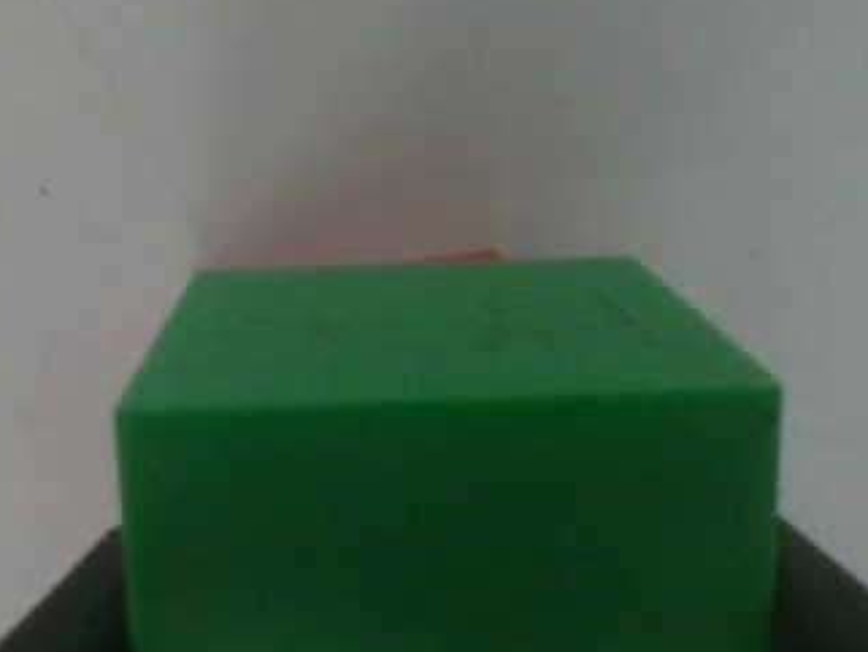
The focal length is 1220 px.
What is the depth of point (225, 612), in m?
0.099
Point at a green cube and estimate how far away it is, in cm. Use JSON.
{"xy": [447, 450], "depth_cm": 10.0}
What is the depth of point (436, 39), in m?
0.188
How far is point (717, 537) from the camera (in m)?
0.104
